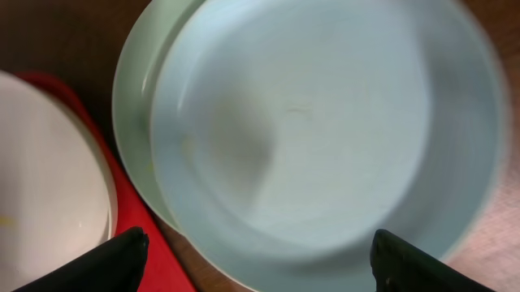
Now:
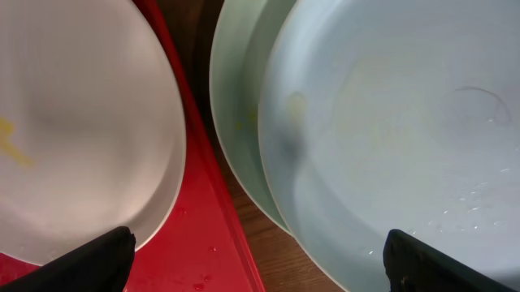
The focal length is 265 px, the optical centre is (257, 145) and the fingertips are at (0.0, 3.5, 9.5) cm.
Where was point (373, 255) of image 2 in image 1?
[263, 250]
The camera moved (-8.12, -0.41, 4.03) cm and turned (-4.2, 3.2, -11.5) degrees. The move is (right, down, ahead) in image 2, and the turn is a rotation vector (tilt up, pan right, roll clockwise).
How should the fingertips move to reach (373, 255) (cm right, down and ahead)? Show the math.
Match in image 1: (263, 250)
Lens distortion: small
With the camera's turn undone = (263, 250) rotated by (4.2, -3.2, 11.5) degrees = (230, 226)
Parallax in x = 230 − 373 = -143 px
Pixels from centre = 230 − 257 = -27 px
Depth = (focal length × move right − pixels from centre × move ahead) / parallax = (265 × (-8.12) − (-27) × 4.03) / (-143) = (-2151.8 − (-108.81)) / (-143) = -2042.99 / (-143) = 14.3 cm
Right of the camera ≈ 6.3 cm
Down from the camera ≈ 6.1 cm
From the fingertips = (right, down, depth) − fingertips = (6.3, 6.1, 14.3) − (0.0, 3.5, 9.5) = (6.3, 2.6, 4.8) cm
Would closing now pinch that exact spot? no
